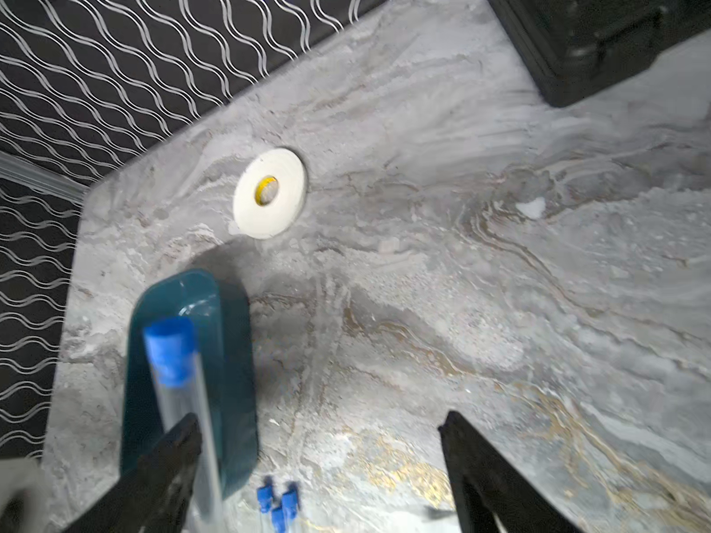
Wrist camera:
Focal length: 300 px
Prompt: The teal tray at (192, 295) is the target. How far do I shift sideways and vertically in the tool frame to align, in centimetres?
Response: You'd move 18.6 cm left and 13.8 cm down.

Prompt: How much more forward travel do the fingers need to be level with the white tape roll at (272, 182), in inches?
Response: That'd be 14.1 in.

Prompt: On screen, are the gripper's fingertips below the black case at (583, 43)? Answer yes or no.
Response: Yes.

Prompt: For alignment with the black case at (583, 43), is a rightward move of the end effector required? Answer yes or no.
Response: Yes

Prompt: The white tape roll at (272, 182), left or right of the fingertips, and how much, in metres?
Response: Close to 0.075 m left.

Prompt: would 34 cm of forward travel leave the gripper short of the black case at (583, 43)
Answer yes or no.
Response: No

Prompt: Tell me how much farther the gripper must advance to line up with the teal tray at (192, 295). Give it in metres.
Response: 0.290 m more.

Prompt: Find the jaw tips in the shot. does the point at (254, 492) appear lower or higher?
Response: In the shot, the point at (254, 492) appears lower than the jaw tips.

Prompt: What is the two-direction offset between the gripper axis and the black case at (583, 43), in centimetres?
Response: Go 18.8 cm right and 12.3 cm up.

